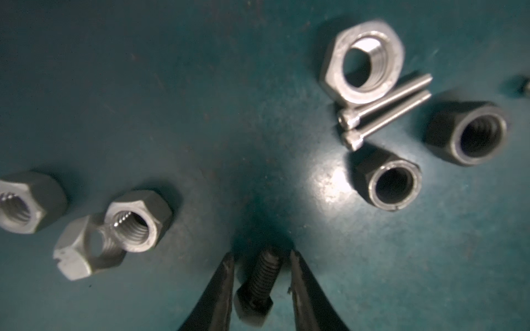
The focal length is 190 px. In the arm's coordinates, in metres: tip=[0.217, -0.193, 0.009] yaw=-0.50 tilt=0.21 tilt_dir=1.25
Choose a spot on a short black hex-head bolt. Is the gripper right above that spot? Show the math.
Short black hex-head bolt: at (252, 302)
Going straight down, the gripper lands at: (260, 267)
Offset right in the picture ≈ -0.004 m
Offset up in the picture ≈ -0.012 m
Picture right, in the arm's axes = (cos(yaw), sin(yaw)) = (cos(-0.50), sin(-0.50)) = (0.878, -0.479)
Picture up, in the arm's axes = (-sin(yaw), cos(yaw)) = (0.479, 0.878)
Move = offset right × picture right + offset up × picture up = -0.004 × (0.878, -0.479) + (-0.012) × (0.479, 0.878) = (-0.009, -0.009) m
New position = tip + move = (0.217, -0.193) + (-0.009, -0.009) = (0.208, -0.202) m
Length of the move = √((-0.009)² + (-0.009)²) = 0.013 m
Lined up (within 0.02 m)? 0.013 < 0.02, so yes
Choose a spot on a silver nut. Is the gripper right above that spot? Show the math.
Silver nut: at (78, 263)
Going straight down, the gripper lands at: (260, 267)
Offset right in the picture ≈ -0.074 m
Offset up in the picture ≈ 0.015 m
Picture right, in the arm's axes = (cos(yaw), sin(yaw)) = (cos(-0.50), sin(-0.50)) = (0.878, -0.479)
Picture up, in the arm's axes = (-sin(yaw), cos(yaw)) = (0.479, 0.878)
Move = offset right × picture right + offset up × picture up = -0.074 × (0.878, -0.479) + 0.015 × (0.479, 0.878) = (-0.058, 0.049) m
New position = tip + move = (0.217, -0.193) + (-0.058, 0.049) = (0.159, -0.144) m
Length of the move = √((-0.058)² + 0.049²) = 0.076 m
Lined up (within 0.02 m)? 0.076 ≥ 0.02, so no
